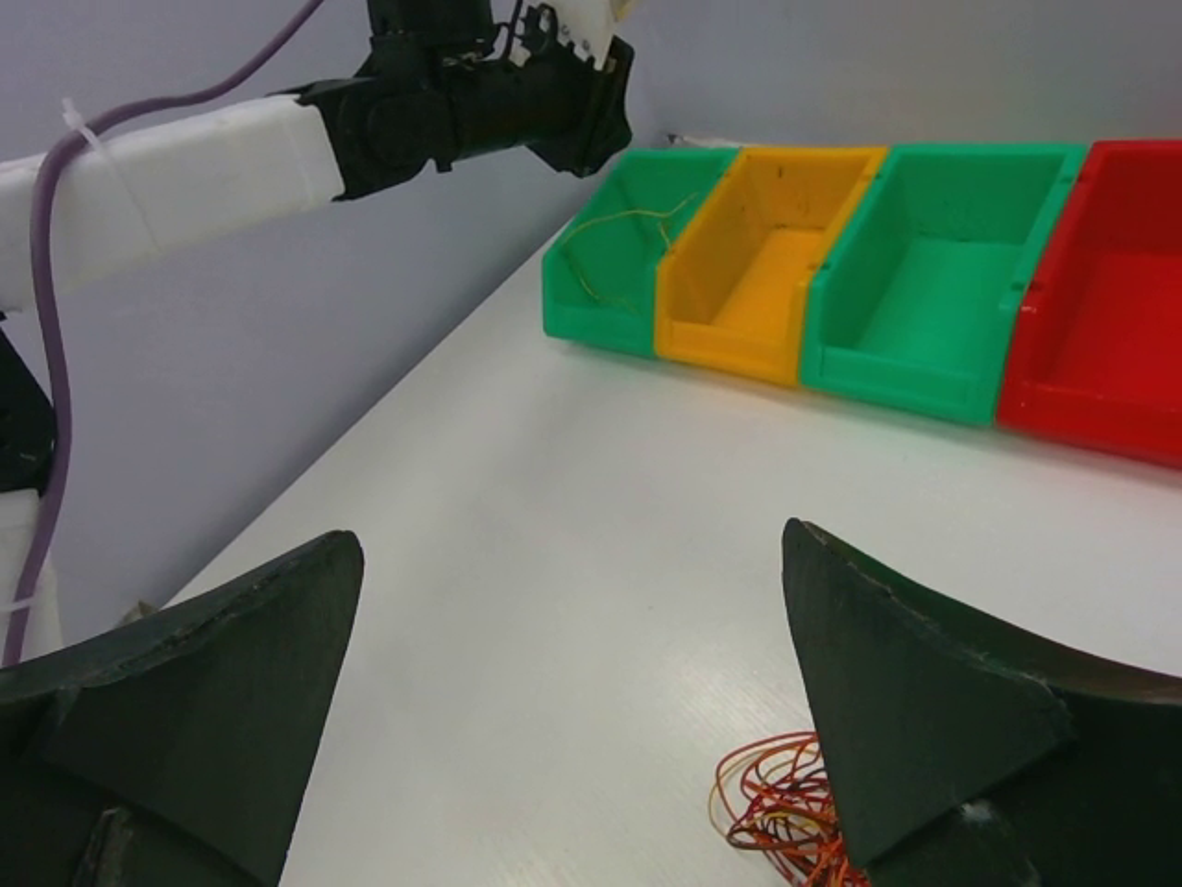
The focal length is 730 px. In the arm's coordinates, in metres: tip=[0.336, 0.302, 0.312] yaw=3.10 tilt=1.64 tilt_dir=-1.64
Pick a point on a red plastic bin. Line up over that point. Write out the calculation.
Red plastic bin: at (1094, 370)
Going straight down, the gripper lands at: (821, 865)
Error right in the image ≈ 0.212 m
Error up in the image ≈ 0.239 m
Image right, in the arm's axes = (cos(yaw), sin(yaw)) = (cos(3.10), sin(3.10)) = (-0.999, 0.042)
Image up, in the arm's axes = (-sin(yaw), cos(yaw)) = (-0.042, -0.999)
Move = error right × image right + error up × image up = 0.212 × (-0.999, 0.042) + 0.239 × (-0.042, -0.999) = (-0.222, -0.230) m
Target = tip + move = (0.336, 0.302) + (-0.222, -0.230) = (0.114, 0.072) m
Length of the move = √((-0.222)² + (-0.230)²) = 0.320 m
Lined up before moving (within 0.02 m)? 0.320 ≥ 0.02, so no
